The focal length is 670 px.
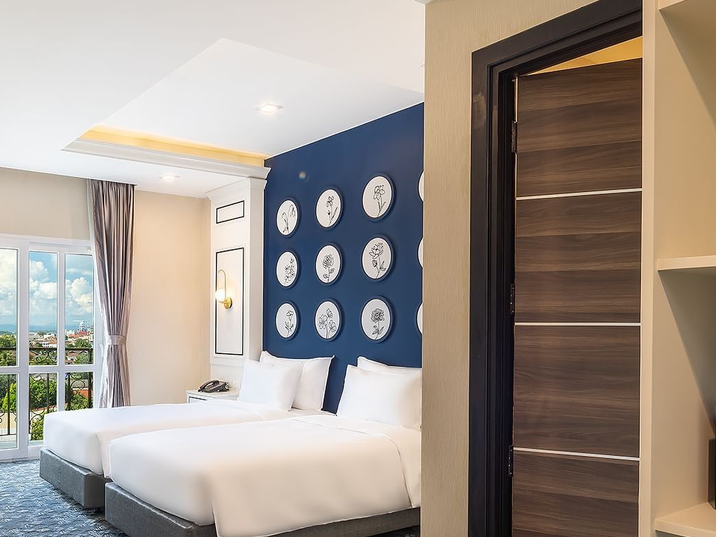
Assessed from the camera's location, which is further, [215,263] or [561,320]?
[215,263]

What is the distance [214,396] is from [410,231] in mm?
2377

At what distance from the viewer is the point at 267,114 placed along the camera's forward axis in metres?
4.99

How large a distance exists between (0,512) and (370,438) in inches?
93.7

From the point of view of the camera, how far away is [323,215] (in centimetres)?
559

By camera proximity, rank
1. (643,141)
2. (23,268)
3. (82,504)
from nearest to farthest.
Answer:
(643,141) → (82,504) → (23,268)

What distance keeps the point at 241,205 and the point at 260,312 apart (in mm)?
1038

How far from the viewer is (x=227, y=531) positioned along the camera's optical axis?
2953 millimetres

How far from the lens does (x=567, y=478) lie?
6.73 ft

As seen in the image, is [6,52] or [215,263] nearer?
[6,52]

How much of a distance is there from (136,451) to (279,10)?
232 cm

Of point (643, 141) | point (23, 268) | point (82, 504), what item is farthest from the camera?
point (23, 268)

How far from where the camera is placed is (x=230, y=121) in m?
5.15

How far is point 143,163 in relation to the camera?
219 inches

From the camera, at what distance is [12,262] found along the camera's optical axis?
573 cm

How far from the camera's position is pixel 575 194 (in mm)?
2133

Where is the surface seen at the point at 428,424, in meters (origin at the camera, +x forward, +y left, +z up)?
(2.30, -0.23, -0.54)

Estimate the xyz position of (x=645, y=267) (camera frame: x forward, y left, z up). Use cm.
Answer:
(95, -37, 0)

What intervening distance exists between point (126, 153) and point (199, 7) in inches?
120

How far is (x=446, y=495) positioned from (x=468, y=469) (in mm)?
145

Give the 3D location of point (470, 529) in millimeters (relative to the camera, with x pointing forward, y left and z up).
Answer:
(2088, -349, -816)

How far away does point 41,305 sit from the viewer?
19.1 feet

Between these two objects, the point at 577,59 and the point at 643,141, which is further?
the point at 577,59
